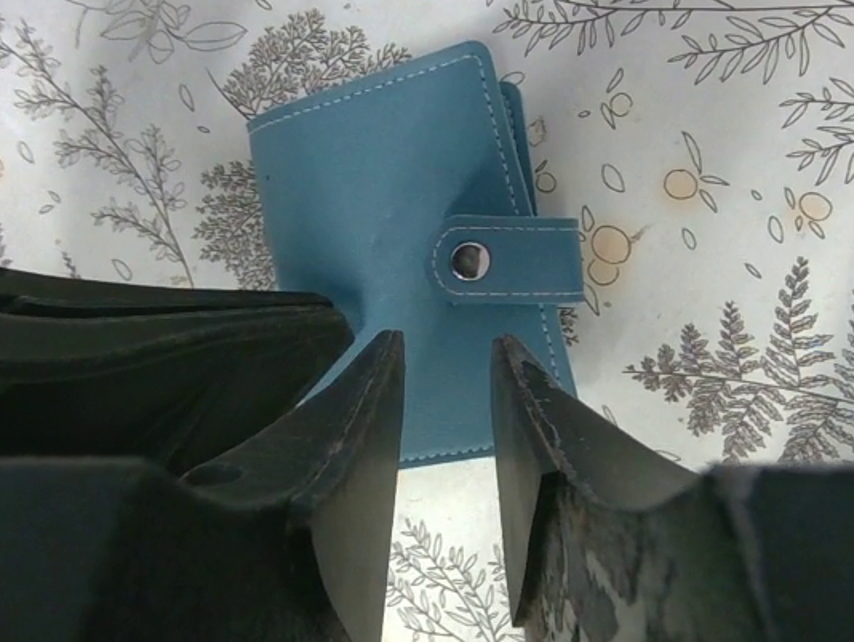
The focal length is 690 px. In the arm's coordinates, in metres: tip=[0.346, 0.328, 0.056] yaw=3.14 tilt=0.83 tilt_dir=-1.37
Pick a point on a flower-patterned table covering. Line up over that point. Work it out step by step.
Flower-patterned table covering: pixel (803, 48)
Going straight down, the gripper lands at: (472, 329)
Offset right in the picture ≈ 0.082 m
Offset up in the picture ≈ 0.071 m
Picture right, in the arm's axes = (cos(yaw), sin(yaw)) = (cos(3.14), sin(3.14)) = (-1.000, 0.002)
Picture up, in the arm's axes = (-sin(yaw), cos(yaw)) = (-0.002, -1.000)
Move = offset right * picture right + offset up * picture up = 0.082 * (-1.000, 0.002) + 0.071 * (-0.002, -1.000) = (-0.082, -0.071) m
Target = tip + move = (0.346, 0.328) + (-0.082, -0.071) = (0.264, 0.257) m
Distance to move = sqrt((-0.082)^2 + (-0.071)^2) = 0.108 m
Lined up before moving (within 0.02 m)? 0.108 >= 0.02, so no
